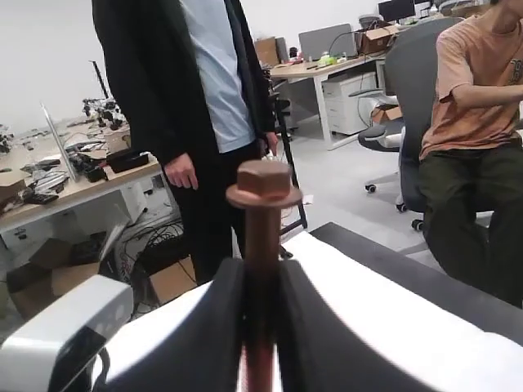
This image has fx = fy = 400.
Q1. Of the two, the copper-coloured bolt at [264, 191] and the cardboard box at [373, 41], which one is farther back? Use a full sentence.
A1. Comparing the copper-coloured bolt at [264, 191] with the cardboard box at [373, 41], the object at greater depth is the cardboard box.

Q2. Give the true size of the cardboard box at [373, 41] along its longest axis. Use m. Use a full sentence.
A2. The longest measurement of the cardboard box at [373, 41] is around 0.3 meters.

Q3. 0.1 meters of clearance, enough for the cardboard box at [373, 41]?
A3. No

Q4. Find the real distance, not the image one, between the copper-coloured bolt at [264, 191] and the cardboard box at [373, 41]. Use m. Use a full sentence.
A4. The 3D distance between the copper-coloured bolt at [264, 191] and the cardboard box at [373, 41] comes to 3.6 meters.

